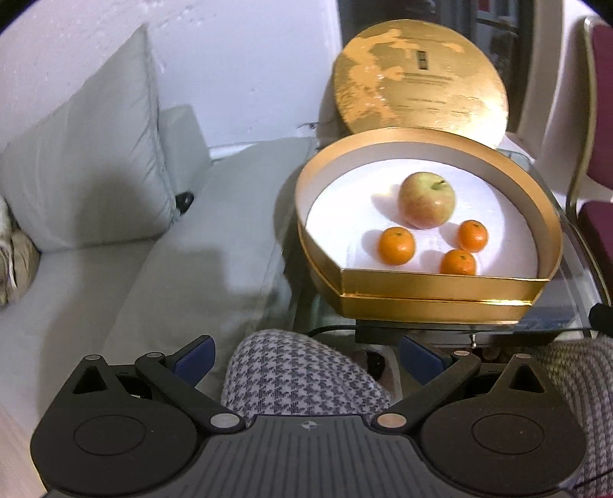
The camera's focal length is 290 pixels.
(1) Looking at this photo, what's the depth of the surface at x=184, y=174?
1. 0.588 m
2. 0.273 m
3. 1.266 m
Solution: 1
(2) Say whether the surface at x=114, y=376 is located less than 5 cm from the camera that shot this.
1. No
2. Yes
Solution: 1
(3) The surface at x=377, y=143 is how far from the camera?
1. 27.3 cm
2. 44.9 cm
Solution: 2
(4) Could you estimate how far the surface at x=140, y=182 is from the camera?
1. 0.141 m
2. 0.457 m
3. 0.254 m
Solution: 2
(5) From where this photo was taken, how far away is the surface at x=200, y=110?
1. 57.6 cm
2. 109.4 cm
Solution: 1
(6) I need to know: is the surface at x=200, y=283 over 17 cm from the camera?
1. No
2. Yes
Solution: 2
